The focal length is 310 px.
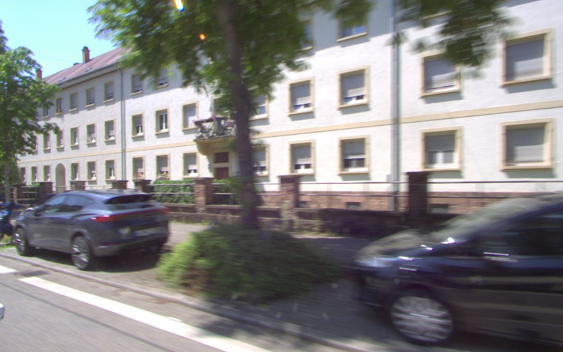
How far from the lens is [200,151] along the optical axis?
18.7m

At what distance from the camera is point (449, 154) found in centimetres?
1260

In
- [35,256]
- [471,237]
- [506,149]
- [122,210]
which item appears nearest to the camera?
[471,237]

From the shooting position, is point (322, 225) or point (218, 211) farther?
point (218, 211)

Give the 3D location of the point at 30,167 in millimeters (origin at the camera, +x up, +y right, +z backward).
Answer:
(853, -26072, -32380)

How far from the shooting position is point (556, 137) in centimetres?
1076

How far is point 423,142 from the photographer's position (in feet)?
42.4

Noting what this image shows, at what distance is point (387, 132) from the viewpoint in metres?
13.7

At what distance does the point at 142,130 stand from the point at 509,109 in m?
22.6

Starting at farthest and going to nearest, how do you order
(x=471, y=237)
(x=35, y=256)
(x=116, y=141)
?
(x=116, y=141)
(x=35, y=256)
(x=471, y=237)

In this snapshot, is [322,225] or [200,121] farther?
[200,121]

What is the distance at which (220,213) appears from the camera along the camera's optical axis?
35.0 feet

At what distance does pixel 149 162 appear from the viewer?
22.2m

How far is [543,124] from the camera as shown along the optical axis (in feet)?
35.9

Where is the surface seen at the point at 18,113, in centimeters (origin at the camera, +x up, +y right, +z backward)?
(190, -834, -989)

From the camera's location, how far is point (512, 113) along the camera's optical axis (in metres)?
11.4

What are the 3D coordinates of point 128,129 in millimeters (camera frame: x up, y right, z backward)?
(3365, -11554, -23579)

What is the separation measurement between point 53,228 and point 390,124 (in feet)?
40.4

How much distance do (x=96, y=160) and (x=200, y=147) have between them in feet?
41.9

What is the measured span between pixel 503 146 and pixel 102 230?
1302 centimetres

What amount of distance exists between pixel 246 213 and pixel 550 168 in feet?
37.2

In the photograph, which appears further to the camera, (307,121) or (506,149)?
(307,121)

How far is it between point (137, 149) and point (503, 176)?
22.0 metres
